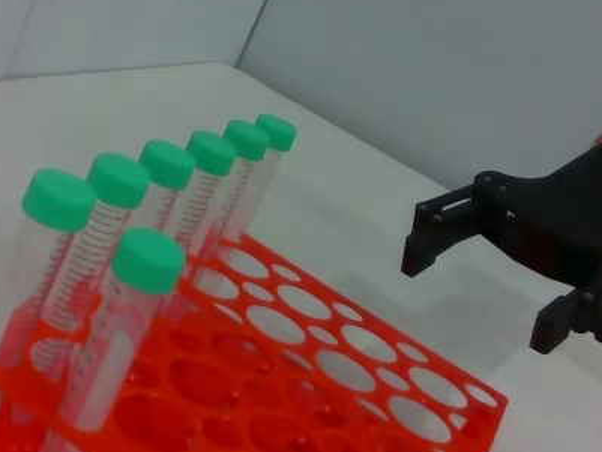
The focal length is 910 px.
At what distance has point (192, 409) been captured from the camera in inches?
12.56

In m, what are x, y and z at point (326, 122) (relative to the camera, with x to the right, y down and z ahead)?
(0.027, -0.109, 0.959)

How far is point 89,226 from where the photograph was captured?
30.6cm

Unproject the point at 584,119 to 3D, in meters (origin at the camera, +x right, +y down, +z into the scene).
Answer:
(0.275, -0.105, 0.910)

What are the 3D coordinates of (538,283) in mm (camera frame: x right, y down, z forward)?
(199, 47, 792)

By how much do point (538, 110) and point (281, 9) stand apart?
29.6 cm

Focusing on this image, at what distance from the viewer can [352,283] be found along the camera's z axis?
0.612 metres

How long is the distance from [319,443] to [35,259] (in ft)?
0.423

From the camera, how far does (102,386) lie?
0.279m

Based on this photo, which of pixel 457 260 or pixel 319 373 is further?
pixel 457 260

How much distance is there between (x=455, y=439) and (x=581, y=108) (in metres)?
0.591

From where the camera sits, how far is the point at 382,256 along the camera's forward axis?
68.1cm

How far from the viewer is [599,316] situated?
0.441m

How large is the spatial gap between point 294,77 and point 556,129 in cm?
28.1

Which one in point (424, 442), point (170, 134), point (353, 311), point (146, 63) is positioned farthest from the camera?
point (146, 63)

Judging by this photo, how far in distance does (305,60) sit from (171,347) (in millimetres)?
698

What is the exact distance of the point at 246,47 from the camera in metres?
1.024

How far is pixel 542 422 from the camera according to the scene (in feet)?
1.825

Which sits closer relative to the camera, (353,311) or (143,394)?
(143,394)

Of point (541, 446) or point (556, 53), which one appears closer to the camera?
point (541, 446)

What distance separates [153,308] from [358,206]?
501 millimetres

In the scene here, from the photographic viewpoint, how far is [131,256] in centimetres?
25.9

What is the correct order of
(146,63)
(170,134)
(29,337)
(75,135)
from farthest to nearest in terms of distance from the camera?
(146,63), (170,134), (75,135), (29,337)
